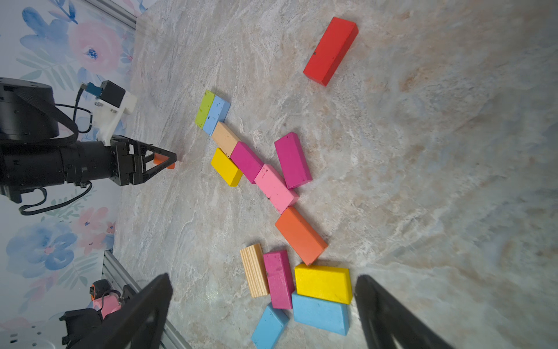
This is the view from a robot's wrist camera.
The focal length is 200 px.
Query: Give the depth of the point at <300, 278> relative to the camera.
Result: 22.4 centimeters
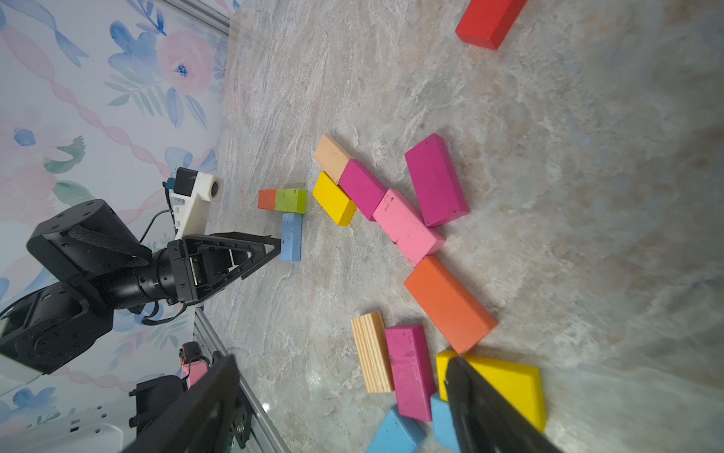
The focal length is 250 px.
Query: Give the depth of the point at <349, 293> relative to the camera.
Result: 27.3 centimeters
